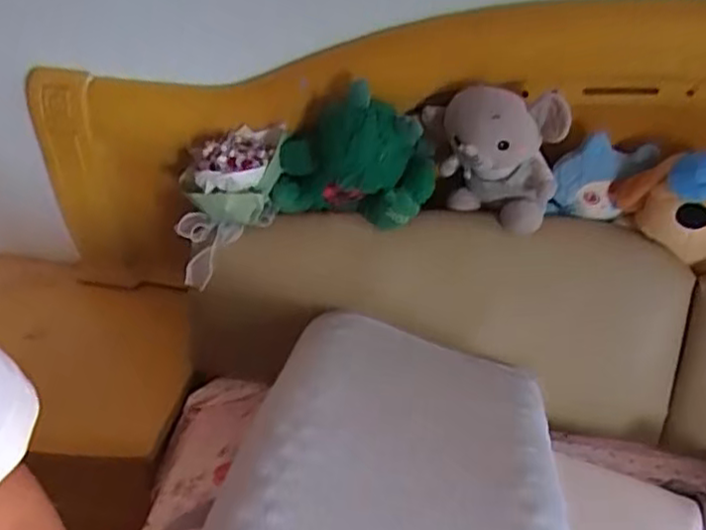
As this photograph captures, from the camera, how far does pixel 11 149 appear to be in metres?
1.20

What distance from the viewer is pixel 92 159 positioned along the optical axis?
3.774 feet

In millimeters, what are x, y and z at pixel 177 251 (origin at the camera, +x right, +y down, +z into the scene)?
(-308, -24, 1208)

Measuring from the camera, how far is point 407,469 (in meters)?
0.72

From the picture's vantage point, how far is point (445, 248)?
1001mm

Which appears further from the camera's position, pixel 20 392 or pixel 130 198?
pixel 130 198

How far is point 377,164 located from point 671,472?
2.118 ft

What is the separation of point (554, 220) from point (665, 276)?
17.3 cm

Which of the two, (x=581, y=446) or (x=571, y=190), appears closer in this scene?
(x=571, y=190)

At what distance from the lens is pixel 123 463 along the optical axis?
3.563 feet

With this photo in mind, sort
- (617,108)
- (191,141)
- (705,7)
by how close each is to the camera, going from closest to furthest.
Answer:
(705,7) → (617,108) → (191,141)

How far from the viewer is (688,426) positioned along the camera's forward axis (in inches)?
42.72

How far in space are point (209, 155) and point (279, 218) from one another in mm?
147

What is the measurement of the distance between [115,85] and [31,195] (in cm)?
31.8

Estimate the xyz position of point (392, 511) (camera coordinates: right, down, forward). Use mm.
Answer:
(38, 241, 671)

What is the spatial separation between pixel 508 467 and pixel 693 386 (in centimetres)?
46.8

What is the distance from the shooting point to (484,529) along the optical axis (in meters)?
0.66

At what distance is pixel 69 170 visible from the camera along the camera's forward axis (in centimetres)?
118.0

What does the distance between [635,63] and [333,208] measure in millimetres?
462

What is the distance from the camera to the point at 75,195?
3.987 feet

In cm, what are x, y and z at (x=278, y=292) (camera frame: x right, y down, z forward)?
(-12.4, 4.5, 113.5)

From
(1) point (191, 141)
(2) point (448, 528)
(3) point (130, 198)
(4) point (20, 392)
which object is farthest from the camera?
(3) point (130, 198)
